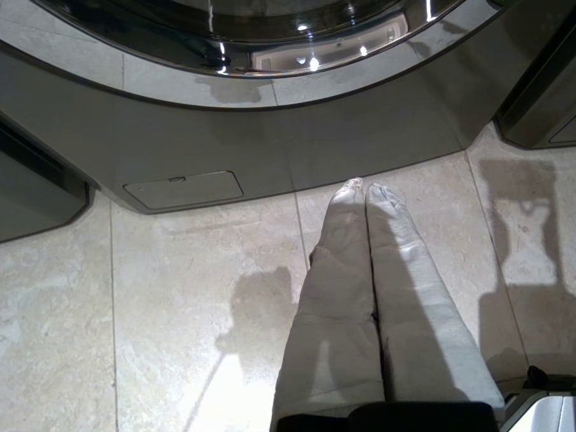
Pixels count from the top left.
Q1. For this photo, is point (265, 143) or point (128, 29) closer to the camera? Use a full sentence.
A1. Between point (265, 143) and point (128, 29), the one closer to the camera is point (128, 29).

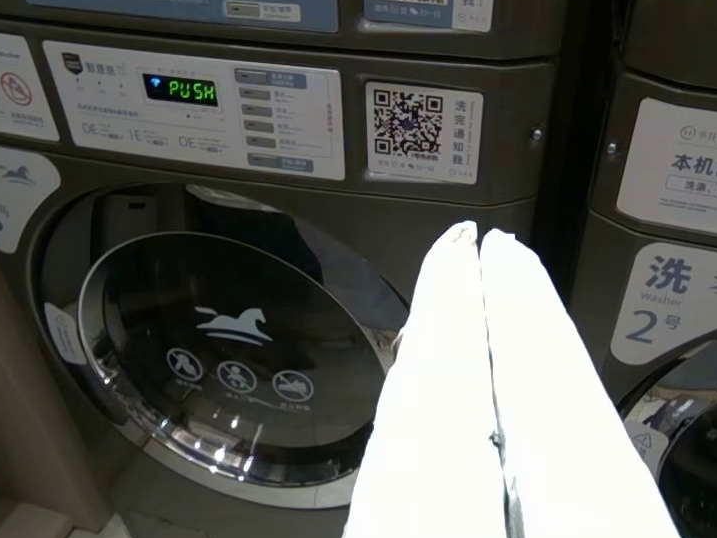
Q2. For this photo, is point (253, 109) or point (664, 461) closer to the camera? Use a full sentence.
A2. Between point (253, 109) and point (664, 461), the one closer to the camera is point (253, 109).

